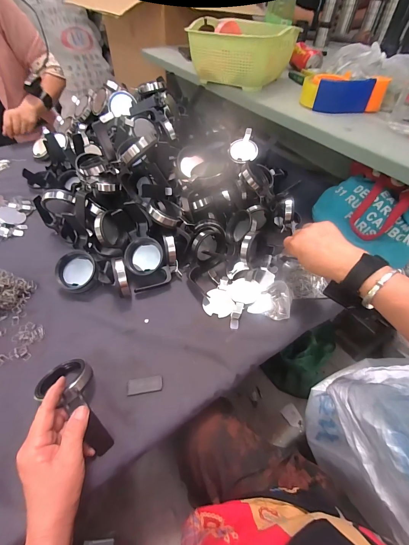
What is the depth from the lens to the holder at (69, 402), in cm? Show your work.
Edge pixels: (42, 377), (114, 443)
Real size across the view ≈ 12.7 cm
Apparent size = √((114 - 42)² + (443 - 377)²) = 98 px
Focal length ≈ 260 px
Distance = focal length × real size / apparent size = 260 × 12.7 / 98 = 33.7 cm
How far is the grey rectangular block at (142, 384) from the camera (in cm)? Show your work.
Edge pixels: (127, 388), (163, 383)
Real size across the view ≈ 5.4 cm
Apparent size = √((163 - 127)² + (388 - 383)²) = 36 px
Distance = focal length × real size / apparent size = 260 × 5.4 / 36 = 39.0 cm
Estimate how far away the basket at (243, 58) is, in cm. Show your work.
Edge pixels: (185, 29), (296, 41)
Real size across the view ≈ 29.0 cm
Apparent size = √((296 - 185)² + (41 - 29)²) = 112 px
Distance = focal length × real size / apparent size = 260 × 29.0 / 112 = 67.3 cm
